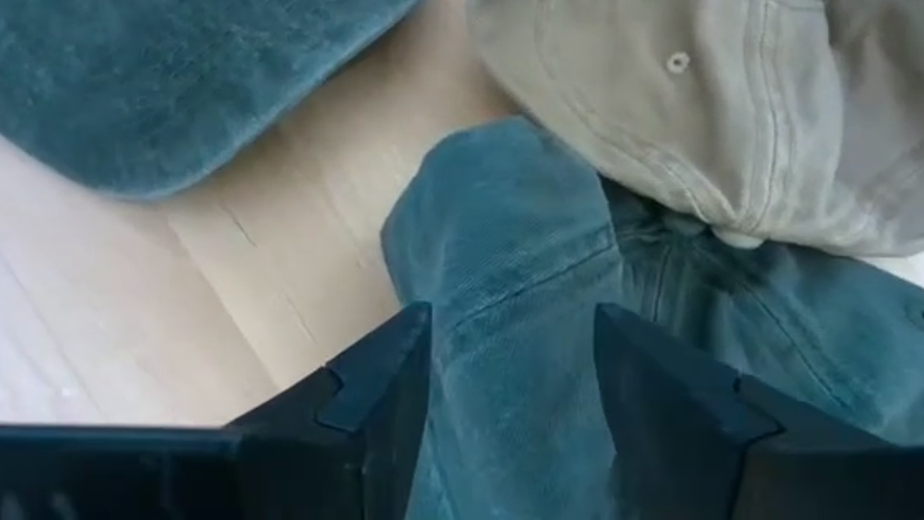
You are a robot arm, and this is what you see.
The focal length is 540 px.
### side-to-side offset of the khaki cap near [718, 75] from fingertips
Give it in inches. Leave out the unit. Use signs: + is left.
-3.1

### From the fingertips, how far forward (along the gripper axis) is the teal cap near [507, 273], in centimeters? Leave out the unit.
1.9

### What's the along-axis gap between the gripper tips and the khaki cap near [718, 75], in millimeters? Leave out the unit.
95

